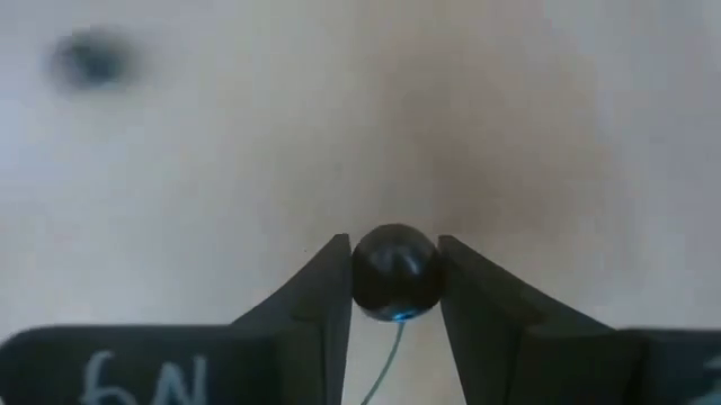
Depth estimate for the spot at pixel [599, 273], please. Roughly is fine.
0.12 m
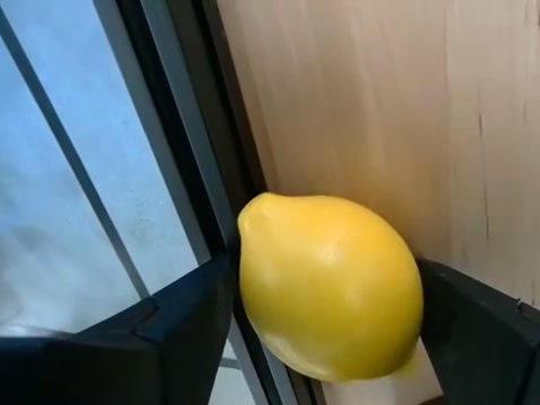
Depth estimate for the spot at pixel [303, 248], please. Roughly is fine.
0.09 m
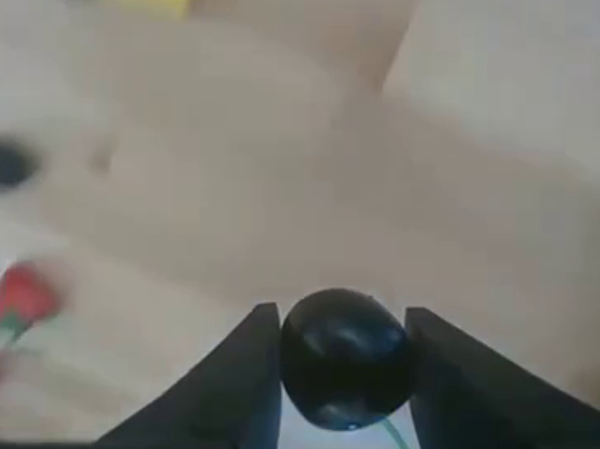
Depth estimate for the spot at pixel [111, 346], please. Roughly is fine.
0.33 m
